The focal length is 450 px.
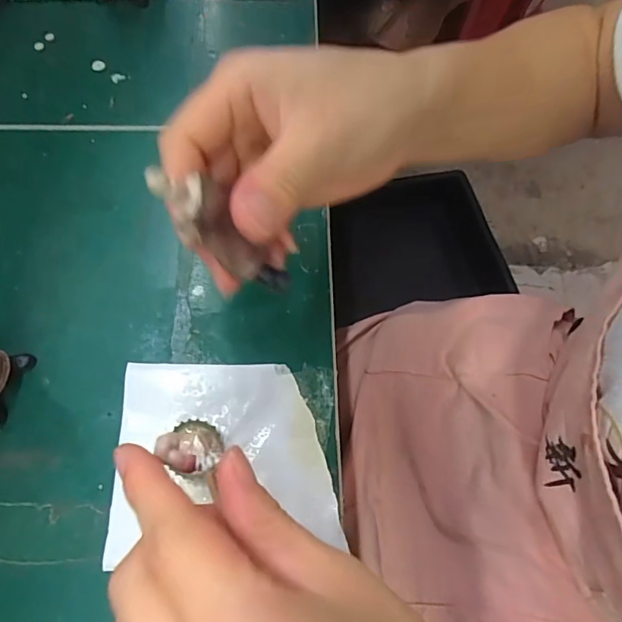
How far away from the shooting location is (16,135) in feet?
0.917

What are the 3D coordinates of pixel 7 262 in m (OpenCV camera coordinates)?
(-0.179, -0.028, 0.249)

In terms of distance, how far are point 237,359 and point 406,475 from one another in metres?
0.215

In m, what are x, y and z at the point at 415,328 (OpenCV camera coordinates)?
(0.092, 0.016, 0.423)

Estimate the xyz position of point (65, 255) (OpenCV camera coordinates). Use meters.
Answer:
(-0.145, -0.033, 0.253)

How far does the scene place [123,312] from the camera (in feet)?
0.811

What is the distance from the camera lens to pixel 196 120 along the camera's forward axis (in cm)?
16.8

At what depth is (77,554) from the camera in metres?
0.204

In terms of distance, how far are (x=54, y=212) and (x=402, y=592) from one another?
1.246 ft

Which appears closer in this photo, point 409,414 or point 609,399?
point 609,399

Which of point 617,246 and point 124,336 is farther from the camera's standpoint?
point 617,246

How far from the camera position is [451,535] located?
0.363m

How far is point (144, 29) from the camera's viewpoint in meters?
0.323

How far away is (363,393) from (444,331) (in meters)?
0.089

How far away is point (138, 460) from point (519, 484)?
27.7 cm

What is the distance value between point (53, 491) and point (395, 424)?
0.276 meters

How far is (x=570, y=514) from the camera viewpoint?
0.261 metres

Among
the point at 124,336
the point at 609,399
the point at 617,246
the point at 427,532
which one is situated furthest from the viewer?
the point at 617,246

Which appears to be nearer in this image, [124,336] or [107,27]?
[124,336]

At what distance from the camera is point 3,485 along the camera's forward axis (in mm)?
210

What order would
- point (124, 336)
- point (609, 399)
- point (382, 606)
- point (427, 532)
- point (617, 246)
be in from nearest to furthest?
point (382, 606)
point (609, 399)
point (124, 336)
point (427, 532)
point (617, 246)

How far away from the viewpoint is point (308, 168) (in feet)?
0.546

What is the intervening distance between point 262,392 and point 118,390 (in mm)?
77
